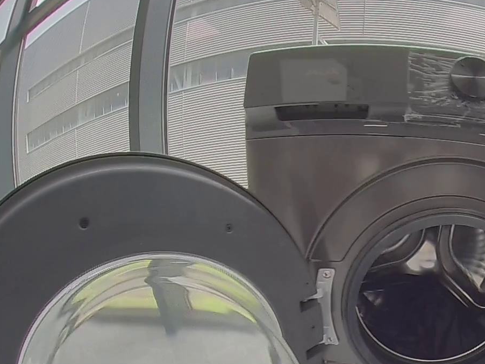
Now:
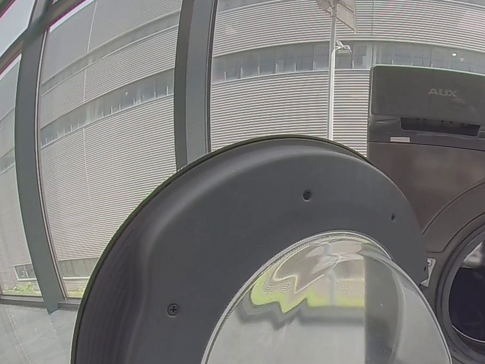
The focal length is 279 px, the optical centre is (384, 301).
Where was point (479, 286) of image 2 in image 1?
[420, 296]
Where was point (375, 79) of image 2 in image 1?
[251, 67]
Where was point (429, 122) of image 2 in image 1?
[311, 109]
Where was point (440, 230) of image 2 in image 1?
[336, 236]
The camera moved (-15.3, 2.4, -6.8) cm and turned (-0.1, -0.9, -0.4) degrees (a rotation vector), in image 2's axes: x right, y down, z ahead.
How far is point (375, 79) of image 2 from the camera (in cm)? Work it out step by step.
Same point in image 1: (251, 67)
Lens distortion: too large to triangulate
Estimated depth ≈ 35.0 cm
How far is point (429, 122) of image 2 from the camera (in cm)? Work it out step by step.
Same point in image 1: (311, 109)
Lens distortion: too large to triangulate
Estimated depth ≈ 37.1 cm
